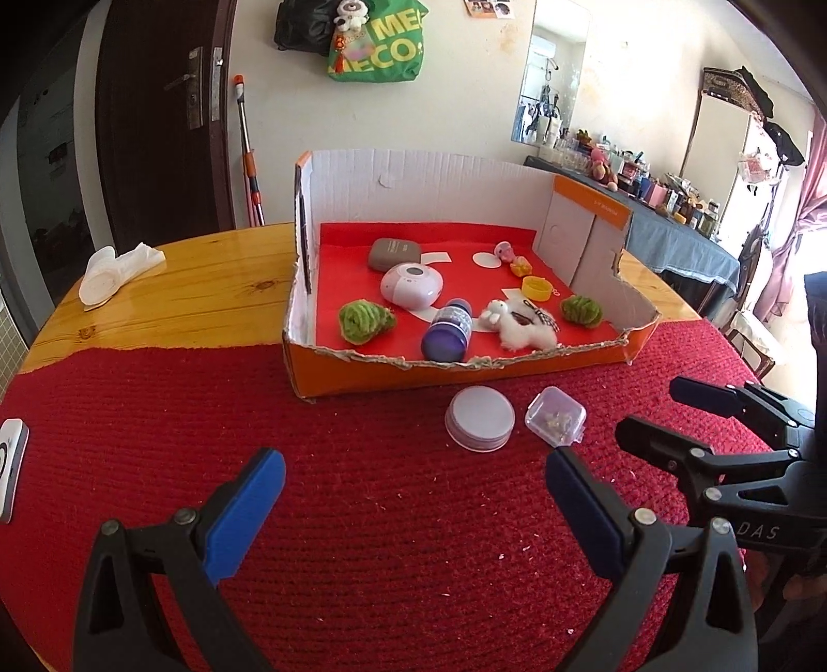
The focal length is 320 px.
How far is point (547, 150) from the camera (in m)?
1.075
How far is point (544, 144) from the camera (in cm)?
107.9
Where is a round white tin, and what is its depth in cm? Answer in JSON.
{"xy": [480, 417], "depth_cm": 16.5}
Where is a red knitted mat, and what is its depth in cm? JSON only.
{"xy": [362, 516], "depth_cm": 13.1}
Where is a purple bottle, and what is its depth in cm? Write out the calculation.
Location: (446, 332)
Edge pixels: (428, 327), (470, 335)
Span in the image = √((470 − 428)² + (335 − 327)²) = 43 px
Physical span ≈ 2.5 cm
Distance = focal length × physical span ÷ span in the image = 320 × 2.5 ÷ 43 = 18.6 cm
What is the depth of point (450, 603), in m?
0.104
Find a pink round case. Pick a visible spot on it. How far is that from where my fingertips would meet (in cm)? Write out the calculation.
Where the fingertips would meet: at (413, 440), depth ≈ 13.1 cm
Pink round case: at (412, 280), depth ≈ 22.7 cm
Forward = object depth − fingertip depth = 22.7 − 13.1 = 9.6 cm
Right of the fingertips ≈ -0.1 cm
Down from the fingertips ≈ -9.1 cm
Distance = √(forward² + right² + down²) = √(9.6² + (-0.1)² + (-9.1)²) = 13.2 cm
